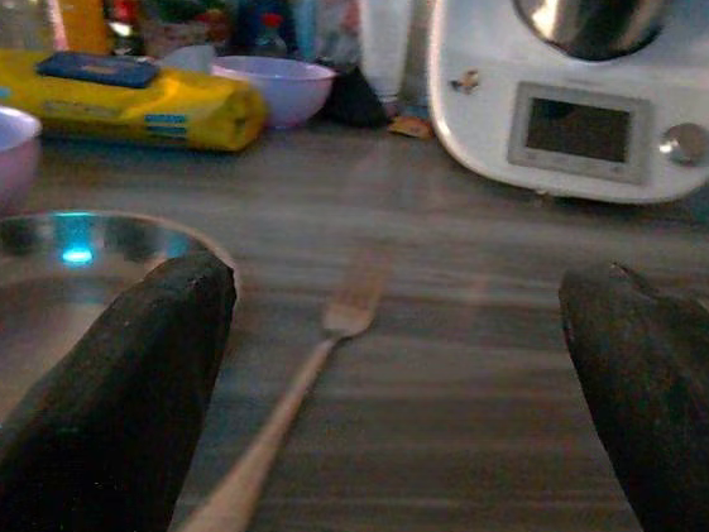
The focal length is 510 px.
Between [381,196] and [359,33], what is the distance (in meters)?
0.296

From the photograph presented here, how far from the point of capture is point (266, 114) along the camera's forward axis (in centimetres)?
52.2

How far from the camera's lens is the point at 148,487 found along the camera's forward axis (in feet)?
0.221

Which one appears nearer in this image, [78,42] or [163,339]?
[163,339]

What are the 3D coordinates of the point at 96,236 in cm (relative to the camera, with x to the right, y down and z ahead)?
(-12.9, -1.5, 25.7)

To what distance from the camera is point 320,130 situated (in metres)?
0.556

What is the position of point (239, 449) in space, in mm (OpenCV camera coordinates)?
(-41, 65, 182)

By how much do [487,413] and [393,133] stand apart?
0.421 m

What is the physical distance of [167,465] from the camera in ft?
0.236

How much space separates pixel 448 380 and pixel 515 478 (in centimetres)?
5.3

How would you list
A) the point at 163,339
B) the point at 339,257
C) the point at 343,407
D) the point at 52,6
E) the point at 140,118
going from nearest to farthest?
the point at 163,339
the point at 343,407
the point at 339,257
the point at 140,118
the point at 52,6

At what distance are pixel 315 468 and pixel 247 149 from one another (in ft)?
1.180

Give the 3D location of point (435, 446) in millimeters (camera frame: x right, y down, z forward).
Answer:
(30, 68, 192)

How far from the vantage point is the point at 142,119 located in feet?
1.361

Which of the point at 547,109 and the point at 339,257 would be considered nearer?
the point at 339,257

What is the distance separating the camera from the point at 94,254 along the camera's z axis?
0.251m

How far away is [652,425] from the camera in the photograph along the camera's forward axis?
0.069 metres

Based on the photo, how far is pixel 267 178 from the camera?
0.420m

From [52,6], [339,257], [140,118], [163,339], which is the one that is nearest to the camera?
[163,339]

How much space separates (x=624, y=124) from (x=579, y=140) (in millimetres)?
42

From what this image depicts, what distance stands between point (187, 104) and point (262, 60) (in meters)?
0.206

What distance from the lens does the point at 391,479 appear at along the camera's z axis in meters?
0.178

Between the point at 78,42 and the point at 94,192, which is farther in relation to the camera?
the point at 78,42
